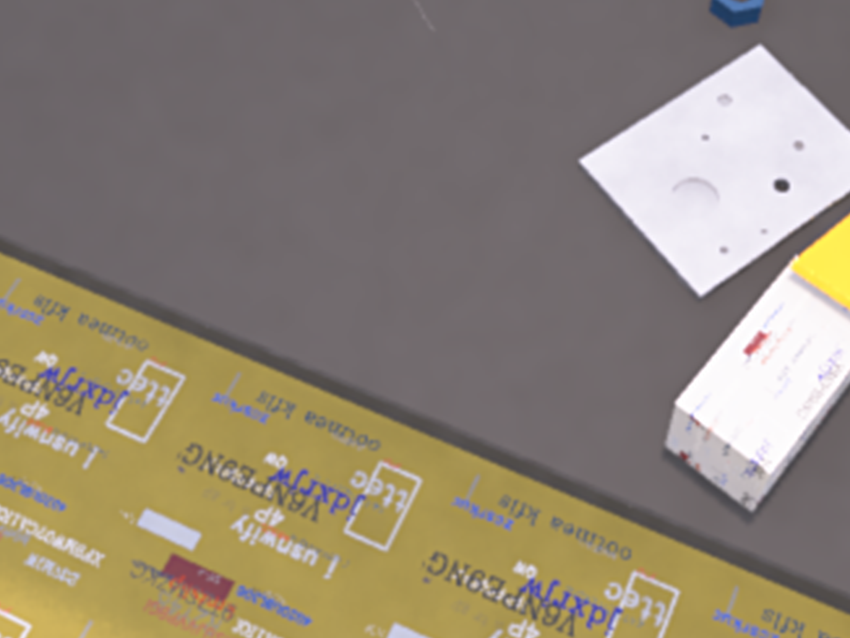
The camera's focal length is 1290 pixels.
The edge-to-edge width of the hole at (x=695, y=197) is 3 centimeters.
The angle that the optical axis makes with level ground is 65°.
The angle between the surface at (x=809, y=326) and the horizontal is 0°.
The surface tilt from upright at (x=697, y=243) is 90°.
